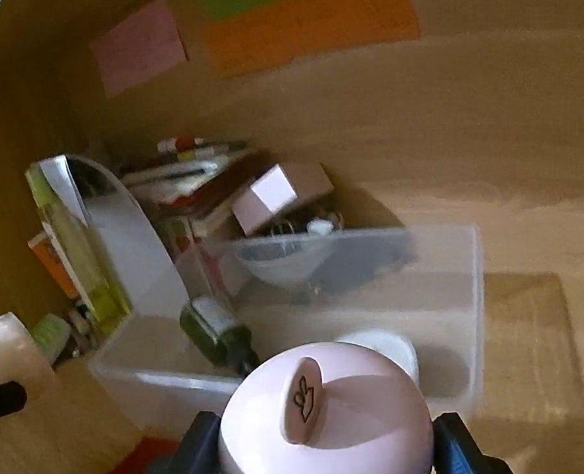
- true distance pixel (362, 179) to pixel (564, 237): 20.3 centimeters
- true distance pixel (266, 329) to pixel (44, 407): 26.7 centimeters
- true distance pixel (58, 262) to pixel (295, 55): 37.6 centimeters
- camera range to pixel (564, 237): 31.2 centimeters
